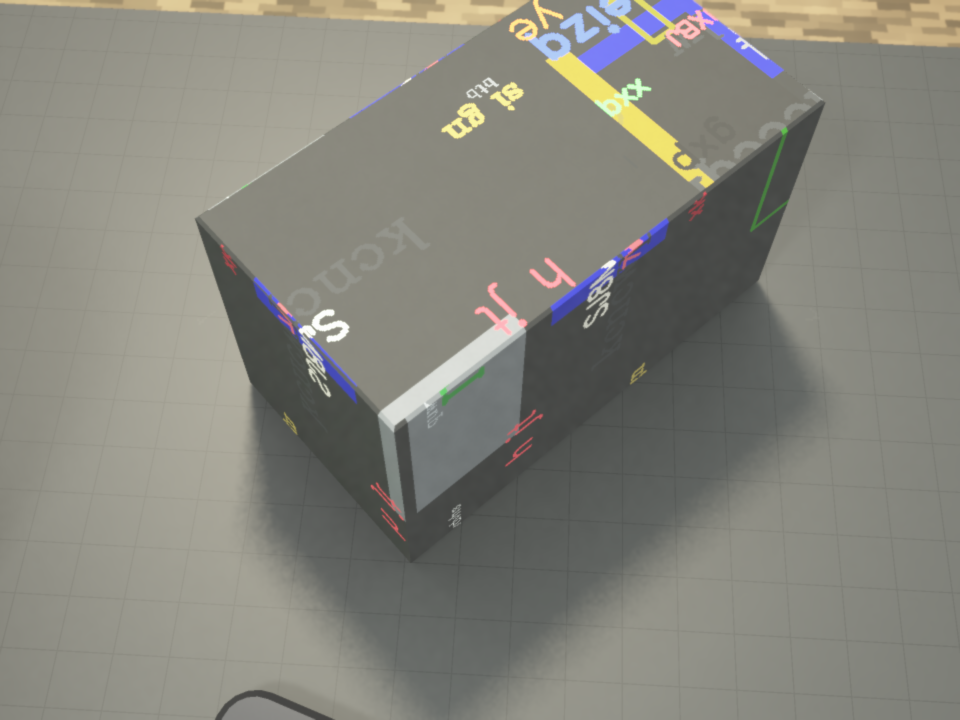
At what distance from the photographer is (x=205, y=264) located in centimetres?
34.2

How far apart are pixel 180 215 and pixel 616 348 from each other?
0.447ft

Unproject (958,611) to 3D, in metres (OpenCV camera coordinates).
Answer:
(0.115, 0.060, 0.295)

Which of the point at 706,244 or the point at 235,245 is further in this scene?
the point at 706,244

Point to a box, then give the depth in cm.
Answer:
[506,245], 25.5 cm

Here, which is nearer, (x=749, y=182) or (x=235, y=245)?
(x=235, y=245)

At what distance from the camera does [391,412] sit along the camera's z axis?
9.30 inches

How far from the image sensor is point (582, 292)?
25.3cm

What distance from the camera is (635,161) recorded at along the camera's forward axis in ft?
0.873

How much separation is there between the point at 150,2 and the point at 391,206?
4.607 ft

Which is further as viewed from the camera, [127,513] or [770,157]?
[127,513]

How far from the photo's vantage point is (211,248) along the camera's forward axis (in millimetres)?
264

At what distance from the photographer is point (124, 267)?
342 millimetres

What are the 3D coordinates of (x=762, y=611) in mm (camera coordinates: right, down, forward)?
(68, 60, 295)

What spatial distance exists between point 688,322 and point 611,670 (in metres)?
0.092

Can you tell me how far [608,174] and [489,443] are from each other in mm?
66

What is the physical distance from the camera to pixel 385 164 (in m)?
0.265

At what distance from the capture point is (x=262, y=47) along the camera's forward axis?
1.251ft
